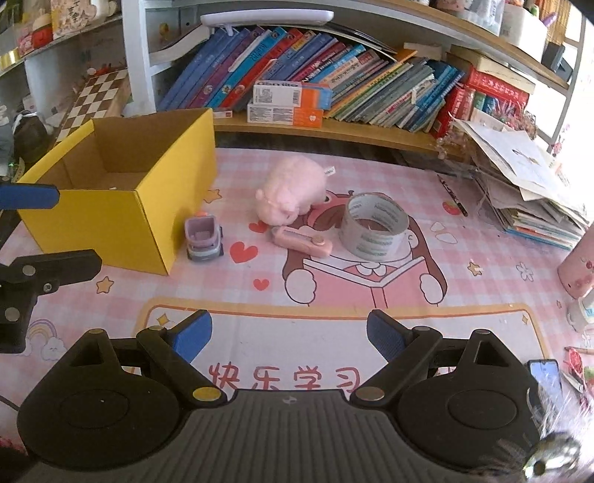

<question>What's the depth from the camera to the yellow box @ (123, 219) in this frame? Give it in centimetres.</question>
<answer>23.0 cm.</answer>
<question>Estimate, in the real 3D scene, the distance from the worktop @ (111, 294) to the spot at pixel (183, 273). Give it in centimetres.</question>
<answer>9.1 cm.</answer>
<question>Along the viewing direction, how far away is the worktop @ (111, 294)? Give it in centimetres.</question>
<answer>26.7 cm.</answer>
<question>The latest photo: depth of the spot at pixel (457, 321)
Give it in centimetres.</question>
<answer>27.1 cm.</answer>
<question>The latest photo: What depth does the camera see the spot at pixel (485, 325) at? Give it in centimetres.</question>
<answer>26.5 cm.</answer>
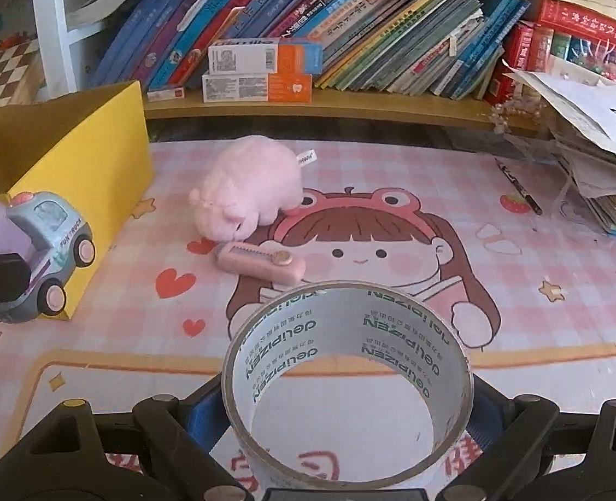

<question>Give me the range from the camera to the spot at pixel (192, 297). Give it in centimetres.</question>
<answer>30.1 cm.</answer>
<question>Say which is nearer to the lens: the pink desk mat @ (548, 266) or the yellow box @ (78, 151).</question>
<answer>The yellow box.</answer>
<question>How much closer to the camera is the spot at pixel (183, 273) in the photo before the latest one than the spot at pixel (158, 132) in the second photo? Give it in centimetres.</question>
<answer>28.7 cm.</answer>
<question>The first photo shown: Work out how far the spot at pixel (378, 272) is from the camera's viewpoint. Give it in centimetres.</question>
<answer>31.6 cm.</answer>
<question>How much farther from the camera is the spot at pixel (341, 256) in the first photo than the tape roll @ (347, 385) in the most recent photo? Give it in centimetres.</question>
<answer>8.4 cm.</answer>
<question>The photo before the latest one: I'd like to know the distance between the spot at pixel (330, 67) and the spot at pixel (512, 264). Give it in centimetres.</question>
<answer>48.1 cm.</answer>
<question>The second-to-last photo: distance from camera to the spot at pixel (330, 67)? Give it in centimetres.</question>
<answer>45.0 cm.</answer>
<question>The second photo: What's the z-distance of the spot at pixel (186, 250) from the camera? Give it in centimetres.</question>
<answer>34.2 cm.</answer>
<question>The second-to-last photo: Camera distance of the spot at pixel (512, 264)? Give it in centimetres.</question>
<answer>33.8 cm.</answer>
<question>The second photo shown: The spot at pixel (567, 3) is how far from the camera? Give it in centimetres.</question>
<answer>43.7 cm.</answer>
